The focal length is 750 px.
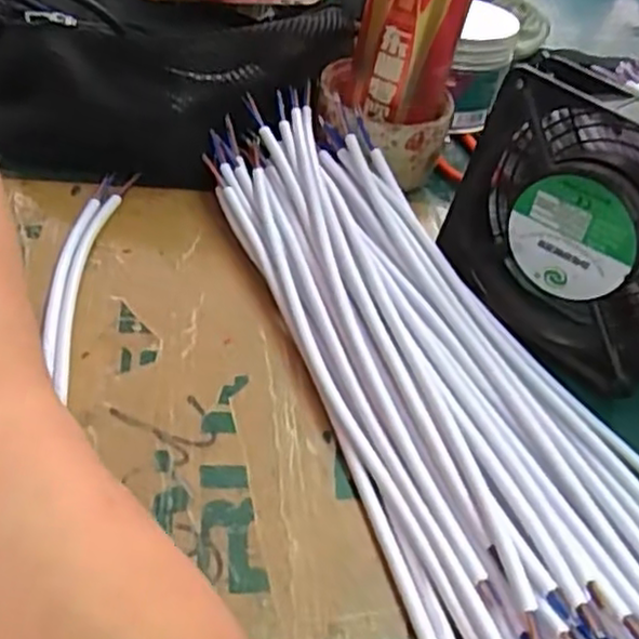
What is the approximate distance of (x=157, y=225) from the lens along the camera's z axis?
39.7 cm

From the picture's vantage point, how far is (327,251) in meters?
0.37

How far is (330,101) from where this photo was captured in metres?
0.43

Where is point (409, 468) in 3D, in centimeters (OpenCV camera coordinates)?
(3.5, 5.8, 30.2)

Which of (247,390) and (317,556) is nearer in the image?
(317,556)

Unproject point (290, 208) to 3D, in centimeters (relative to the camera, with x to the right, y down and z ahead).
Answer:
(-1.5, -5.8, 38.8)

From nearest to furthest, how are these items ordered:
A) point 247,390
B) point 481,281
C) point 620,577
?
point 620,577, point 247,390, point 481,281

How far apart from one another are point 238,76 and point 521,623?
30.9cm

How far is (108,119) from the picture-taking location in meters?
0.40

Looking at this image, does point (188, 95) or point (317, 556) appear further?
point (188, 95)

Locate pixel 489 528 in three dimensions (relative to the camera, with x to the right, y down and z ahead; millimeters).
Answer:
(61, 75, 280)

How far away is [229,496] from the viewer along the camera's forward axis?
11.60 inches

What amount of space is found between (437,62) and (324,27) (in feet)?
0.29

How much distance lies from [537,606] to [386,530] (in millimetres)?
59

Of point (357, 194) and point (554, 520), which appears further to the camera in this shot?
point (357, 194)

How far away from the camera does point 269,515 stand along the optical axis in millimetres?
294

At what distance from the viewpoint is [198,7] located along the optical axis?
498 millimetres

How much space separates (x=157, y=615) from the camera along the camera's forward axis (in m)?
0.16

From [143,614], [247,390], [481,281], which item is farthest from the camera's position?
[481,281]

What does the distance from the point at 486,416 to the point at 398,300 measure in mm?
68

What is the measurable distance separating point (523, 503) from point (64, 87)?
31.0 cm

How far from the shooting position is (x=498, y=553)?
0.28m
